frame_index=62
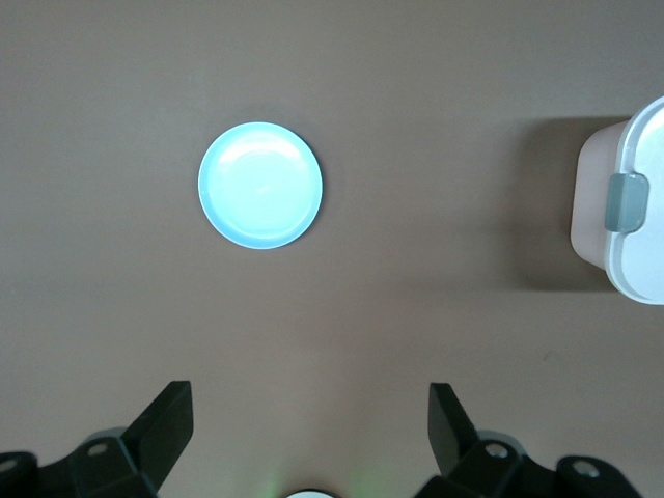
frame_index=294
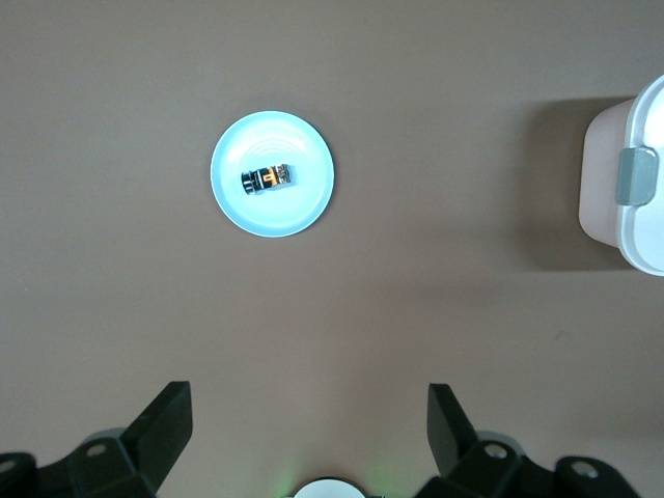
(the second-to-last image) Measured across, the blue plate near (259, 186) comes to 18.7 centimeters.
